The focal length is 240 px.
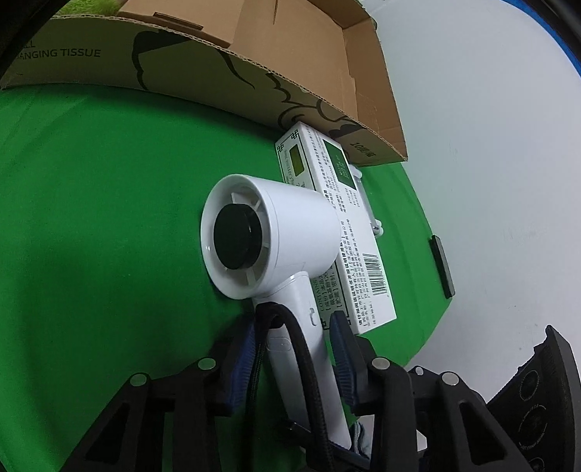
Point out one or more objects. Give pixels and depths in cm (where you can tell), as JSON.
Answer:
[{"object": "black bar", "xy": [442, 266], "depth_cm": 47.0}, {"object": "white medicine box", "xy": [358, 236]}, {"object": "open cardboard box", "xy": [226, 77], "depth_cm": 13.1}, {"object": "white hair dryer", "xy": [272, 228], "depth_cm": 10.3}]

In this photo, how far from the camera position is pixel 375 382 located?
67 mm

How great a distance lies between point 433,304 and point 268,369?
36.9 centimetres

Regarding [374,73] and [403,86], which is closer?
[374,73]

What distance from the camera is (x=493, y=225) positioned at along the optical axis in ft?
1.573

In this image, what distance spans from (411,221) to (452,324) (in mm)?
369

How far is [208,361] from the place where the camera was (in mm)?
77

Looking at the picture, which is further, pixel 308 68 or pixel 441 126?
pixel 441 126

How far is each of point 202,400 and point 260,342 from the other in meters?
0.049

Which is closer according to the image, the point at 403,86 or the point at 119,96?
the point at 119,96

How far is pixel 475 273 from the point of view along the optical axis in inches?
20.07

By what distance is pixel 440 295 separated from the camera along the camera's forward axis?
0.428 metres

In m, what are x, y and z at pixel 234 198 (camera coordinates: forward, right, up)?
(0.122, -0.029, 0.020)

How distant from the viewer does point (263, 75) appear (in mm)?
133

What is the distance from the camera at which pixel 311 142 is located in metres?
0.186

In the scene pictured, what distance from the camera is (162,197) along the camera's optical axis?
11.6 cm

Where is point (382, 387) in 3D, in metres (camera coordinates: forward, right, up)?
(0.061, 0.030, -0.048)

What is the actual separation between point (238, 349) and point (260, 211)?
2.40 inches
